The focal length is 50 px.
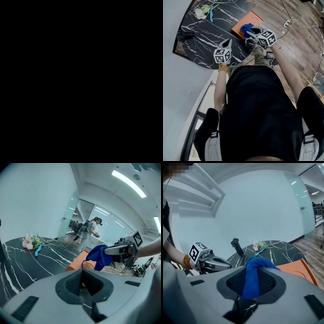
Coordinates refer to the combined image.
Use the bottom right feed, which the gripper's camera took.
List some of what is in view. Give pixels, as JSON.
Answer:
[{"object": "cloth", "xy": [252, 277]}]

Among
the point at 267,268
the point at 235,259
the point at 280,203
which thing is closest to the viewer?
the point at 267,268

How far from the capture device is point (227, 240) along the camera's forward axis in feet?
4.464

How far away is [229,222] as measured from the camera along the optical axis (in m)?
1.197

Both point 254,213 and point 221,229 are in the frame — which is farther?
point 221,229

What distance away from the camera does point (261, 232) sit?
118.7 cm

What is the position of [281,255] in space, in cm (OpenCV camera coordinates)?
(27.8, 9.4, 30.1)

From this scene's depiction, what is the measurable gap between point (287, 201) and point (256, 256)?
1.653m

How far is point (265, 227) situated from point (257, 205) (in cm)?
56.9

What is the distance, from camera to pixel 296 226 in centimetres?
94.7

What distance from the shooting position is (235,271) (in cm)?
7.5

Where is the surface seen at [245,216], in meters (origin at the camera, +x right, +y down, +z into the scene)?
(0.019, -0.650, 1.105)

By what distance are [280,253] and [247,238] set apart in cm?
100.1

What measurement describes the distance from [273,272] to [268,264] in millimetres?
38

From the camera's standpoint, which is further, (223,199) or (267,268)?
(223,199)

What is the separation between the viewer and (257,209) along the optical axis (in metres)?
1.010

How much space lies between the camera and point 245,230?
1.221 metres

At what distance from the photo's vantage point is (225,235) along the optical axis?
52.01 inches
